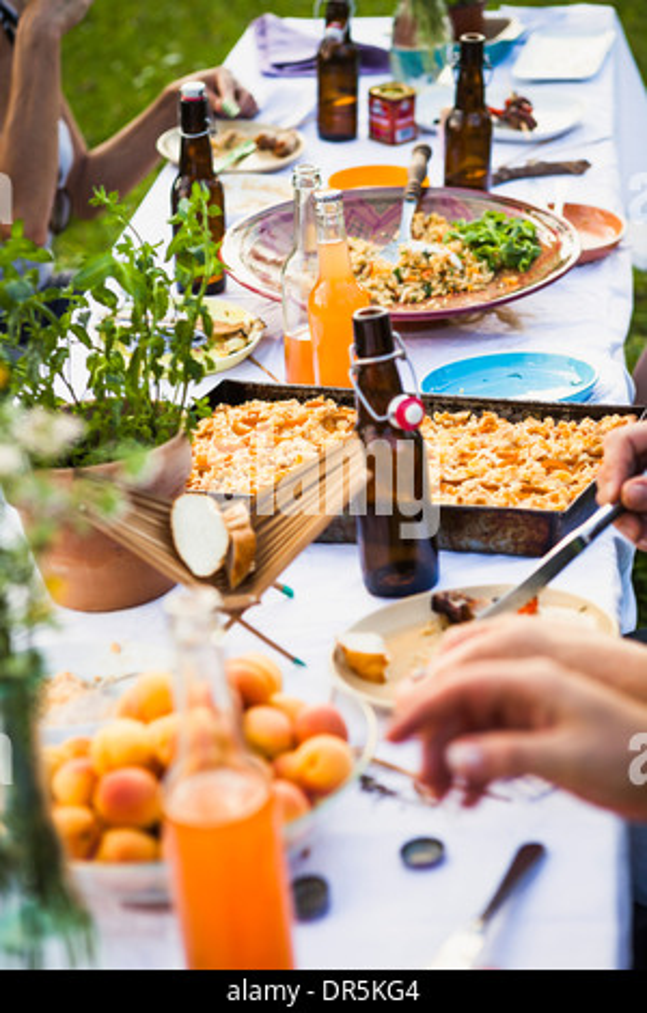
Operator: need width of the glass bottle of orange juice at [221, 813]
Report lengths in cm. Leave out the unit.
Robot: 6.8
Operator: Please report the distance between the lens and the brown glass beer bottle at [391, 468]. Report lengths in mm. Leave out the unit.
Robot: 1616
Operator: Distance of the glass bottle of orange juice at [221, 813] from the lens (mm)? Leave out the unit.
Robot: 1169
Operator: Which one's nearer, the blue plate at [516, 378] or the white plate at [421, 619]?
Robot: white plate
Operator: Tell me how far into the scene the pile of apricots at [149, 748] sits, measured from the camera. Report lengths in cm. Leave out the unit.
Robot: 129.6
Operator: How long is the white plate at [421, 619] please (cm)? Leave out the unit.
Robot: 22.1
